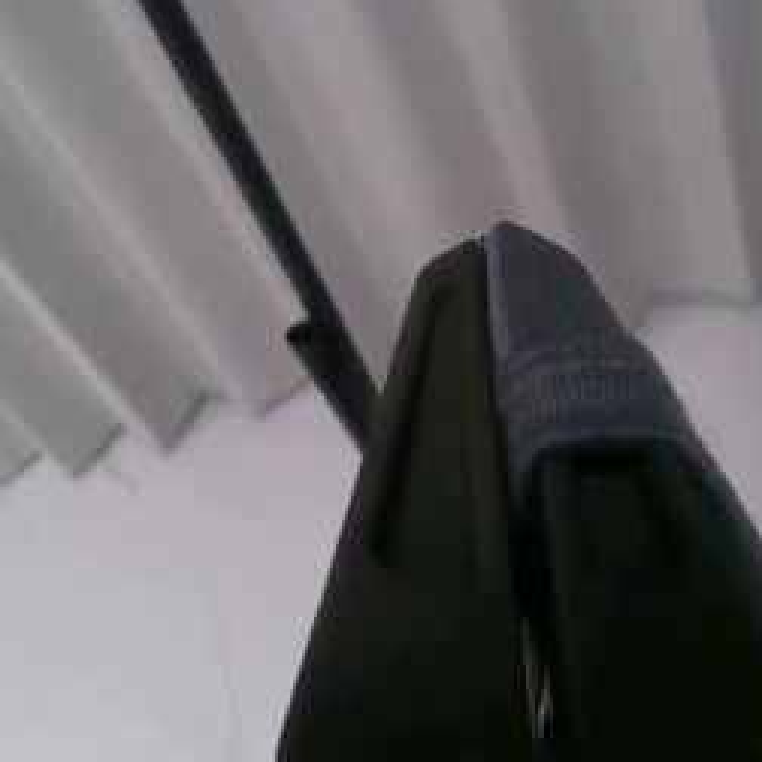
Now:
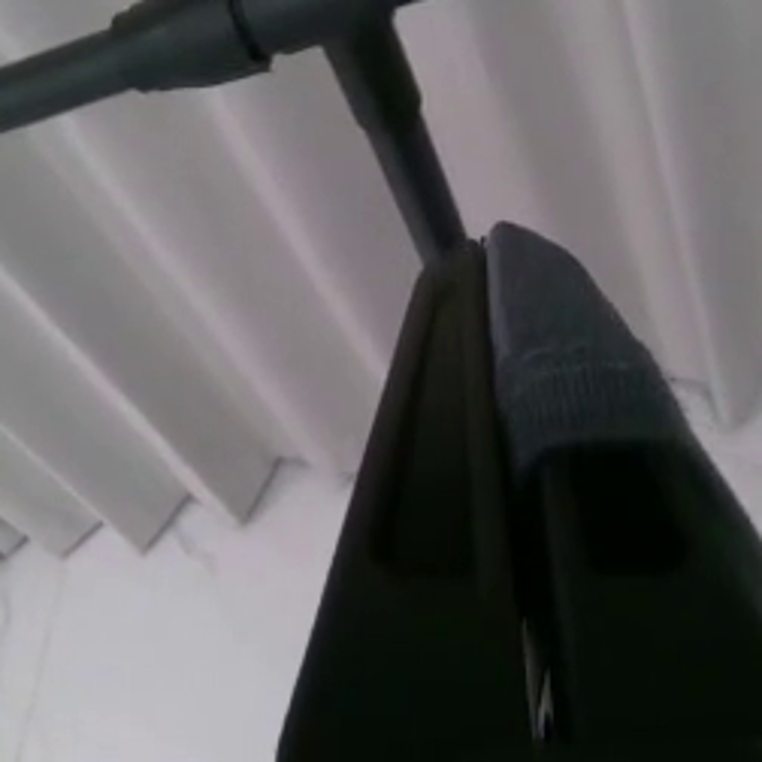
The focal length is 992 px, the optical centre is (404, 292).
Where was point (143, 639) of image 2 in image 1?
[68, 556]
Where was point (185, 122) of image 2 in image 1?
[100, 51]
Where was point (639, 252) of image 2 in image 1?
[515, 190]
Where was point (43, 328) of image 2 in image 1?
out of view
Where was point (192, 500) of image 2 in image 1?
[121, 429]
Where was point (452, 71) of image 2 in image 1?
[330, 9]
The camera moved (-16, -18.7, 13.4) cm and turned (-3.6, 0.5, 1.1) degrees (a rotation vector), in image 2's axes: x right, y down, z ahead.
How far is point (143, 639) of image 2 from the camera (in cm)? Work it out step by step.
In image 1: (68, 556)
Lens distortion: small
Corrected for the turn = (68, 556) rotated by (3.6, -0.5, -1.1) degrees = (68, 497)
Disparity in y = 497 - 639 = -142 px
Pixels from centre = 497 - 292 = 205 px
Depth = (focal length * move down - pixels from centre * move ahead) / disparity = (992 * (-18.7) - 205 * 13.4) / (-142) = (-18550.4 - 2747) / (-142) = -21297.4 / (-142) = 150.0 cm
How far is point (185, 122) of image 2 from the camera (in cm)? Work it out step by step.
In image 1: (100, 51)
Lens distortion: small
Corrected for the turn = (100, 51) rotated by (3.6, -0.5, -1.1) degrees = (80, -11)
Disparity in y = -11 - 122 = -133 px
Pixels from centre = -11 - 292 = -303 px
Depth = (focal length * move down - pixels from centre * move ahead) / disparity = (992 * (-18.7) - (-303) * 13.4) / (-133) = (-18550.4 - (-4060.2)) / (-133) = -14490.2 / (-133) = 108.9 cm
